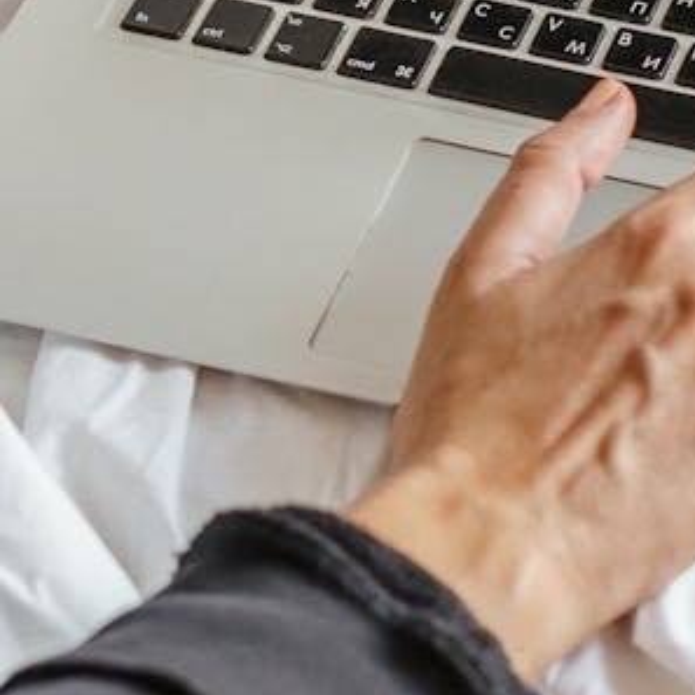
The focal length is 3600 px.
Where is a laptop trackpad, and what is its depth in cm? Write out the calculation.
Pixel: (424, 251)
Opposite edges: (310, 345), (628, 181)
Size in the image = sqrt((628 - 310)^2 + (345 - 181)^2) = 358 px
Actual size: about 8.7 cm
Distance = focal length * actual size / size in the image = 3600 * 8.7 / 358 = 87.5 cm
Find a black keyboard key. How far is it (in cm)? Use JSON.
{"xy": [572, 87], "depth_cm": 90.0}
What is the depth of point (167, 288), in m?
0.862
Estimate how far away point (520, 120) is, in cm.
89.5
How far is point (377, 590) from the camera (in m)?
0.753
